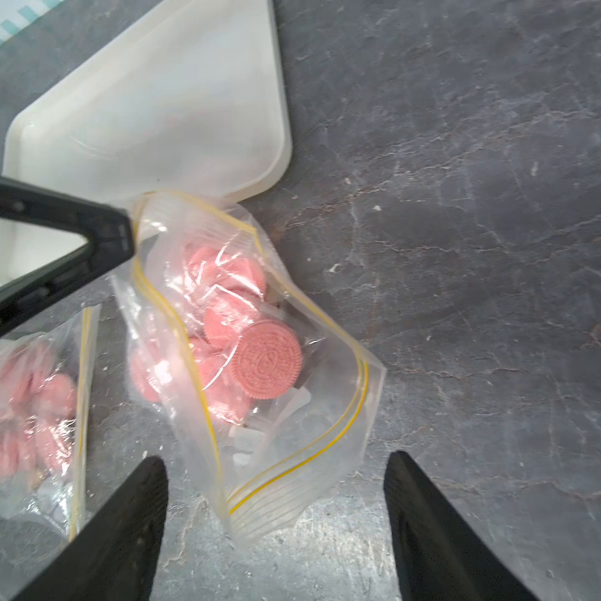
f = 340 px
The lateral and vertical move bringing the gripper in line with the white plastic tray near [162, 105] is 12 cm to the left and 9 cm up.
The remaining forward travel before the fingers are even with the round pink cookies near [268, 366] is 7 cm.
The gripper's remaining advance to be level with the white plastic tray near [162, 105] is 33 cm.
